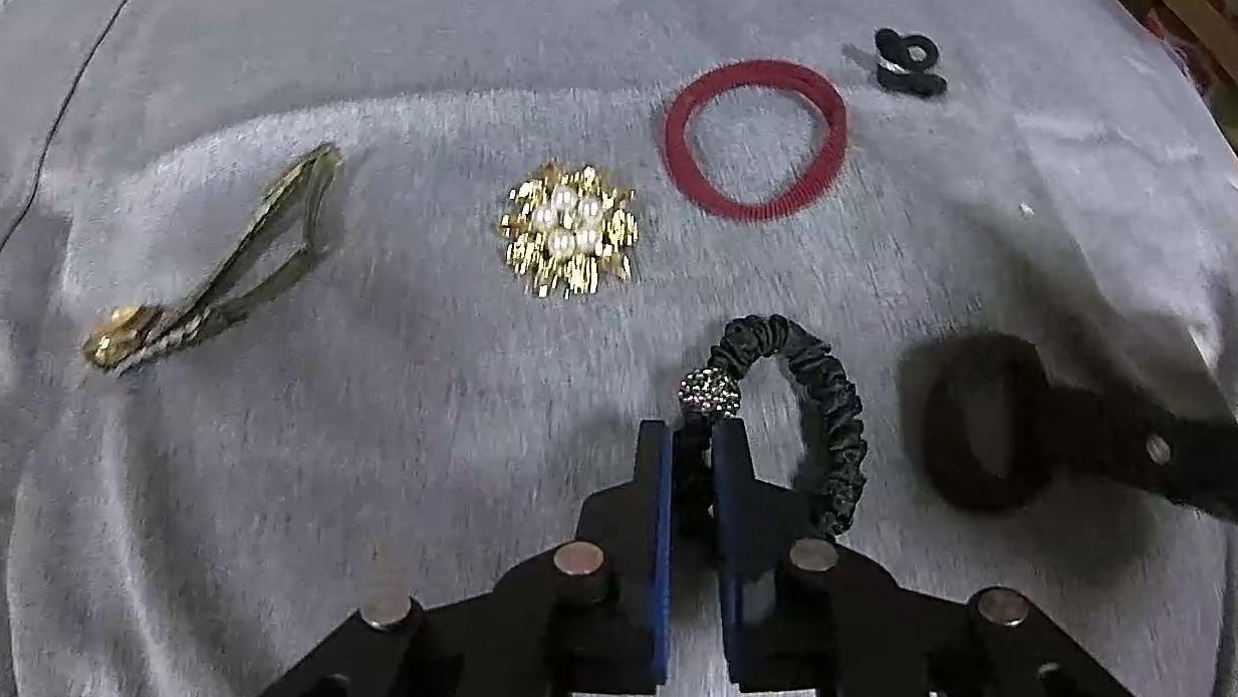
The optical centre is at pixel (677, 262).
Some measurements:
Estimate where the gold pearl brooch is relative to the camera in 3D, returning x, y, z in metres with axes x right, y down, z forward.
[-0.027, -0.013, 0.154]
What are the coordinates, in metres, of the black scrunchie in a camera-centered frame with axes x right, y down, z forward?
[0.035, 0.029, 0.141]
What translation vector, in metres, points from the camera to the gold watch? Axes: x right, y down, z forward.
[-0.128, 0.000, 0.137]
